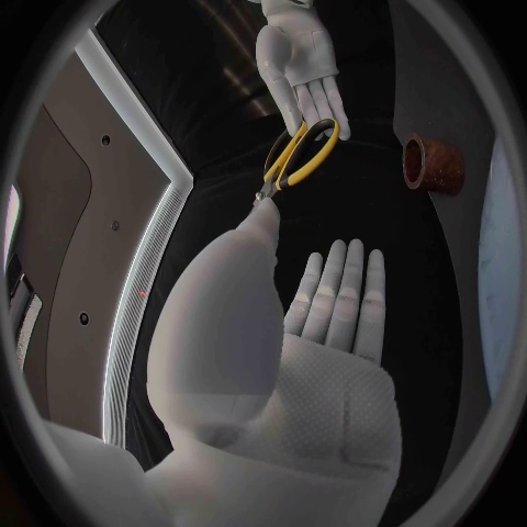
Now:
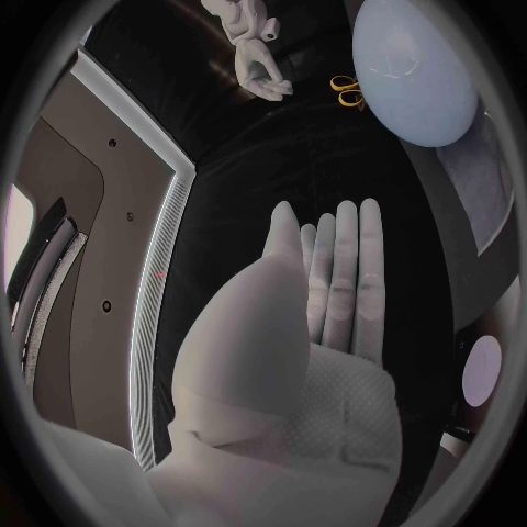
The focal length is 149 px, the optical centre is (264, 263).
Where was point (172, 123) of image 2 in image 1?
[173, 127]
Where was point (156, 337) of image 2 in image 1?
[133, 357]
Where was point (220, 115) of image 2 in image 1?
[224, 129]
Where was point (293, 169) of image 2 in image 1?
[299, 214]
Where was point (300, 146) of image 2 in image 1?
[310, 186]
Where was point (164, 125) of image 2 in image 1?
[164, 128]
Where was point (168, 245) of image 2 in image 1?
[154, 262]
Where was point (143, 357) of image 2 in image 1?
[118, 375]
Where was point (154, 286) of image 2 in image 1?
[134, 304]
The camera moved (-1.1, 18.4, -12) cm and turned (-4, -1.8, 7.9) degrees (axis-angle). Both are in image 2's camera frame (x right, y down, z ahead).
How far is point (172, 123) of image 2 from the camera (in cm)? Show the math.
Same point in image 1: (173, 127)
Lens distortion: too large to triangulate
Estimated depth ~ 106.2 cm
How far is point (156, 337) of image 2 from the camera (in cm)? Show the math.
Same point in image 1: (133, 357)
Lens distortion: too large to triangulate
Estimated depth ~ 107.8 cm
